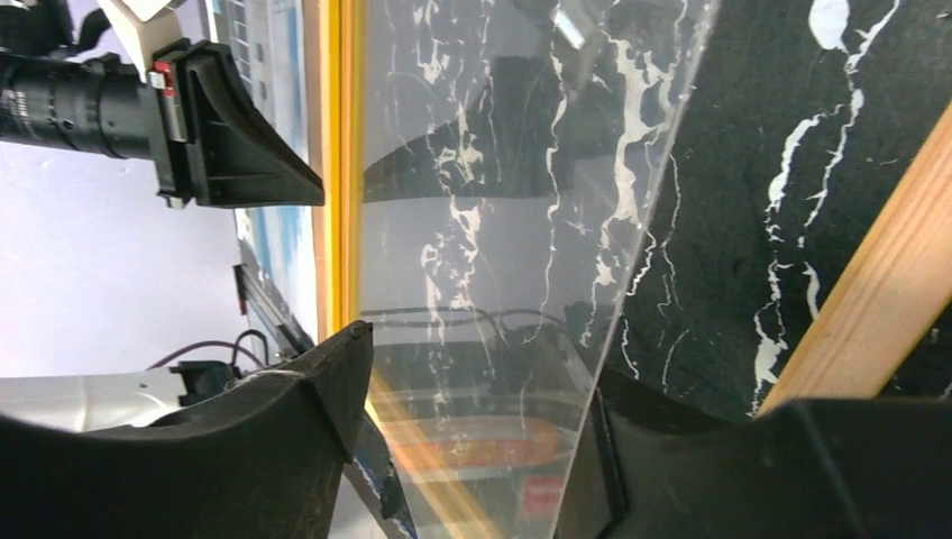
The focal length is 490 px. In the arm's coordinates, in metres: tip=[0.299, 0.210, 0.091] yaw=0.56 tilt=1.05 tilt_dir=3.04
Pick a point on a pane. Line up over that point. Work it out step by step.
Pane: pixel (527, 94)
Spot straight below the gripper: (612, 282)
Gap right in the picture ≈ -0.050 m
Gap up in the picture ≈ 0.071 m
Picture right, in the arm's axes = (cos(yaw), sin(yaw)) = (cos(0.56), sin(0.56)) = (0.847, 0.531)
Picture up, in the arm's axes = (-sin(yaw), cos(yaw)) = (-0.531, 0.847)
Move = gap right × picture right + gap up × picture up = -0.050 × (0.847, 0.531) + 0.071 × (-0.531, 0.847) = (-0.080, 0.034) m
New position = tip + move = (0.299, 0.210) + (-0.080, 0.034) = (0.219, 0.244) m
Length of the move = √((-0.080)² + 0.034²) = 0.087 m
Lined up before the move (within 0.02 m)? 0.087 ≥ 0.02, so no
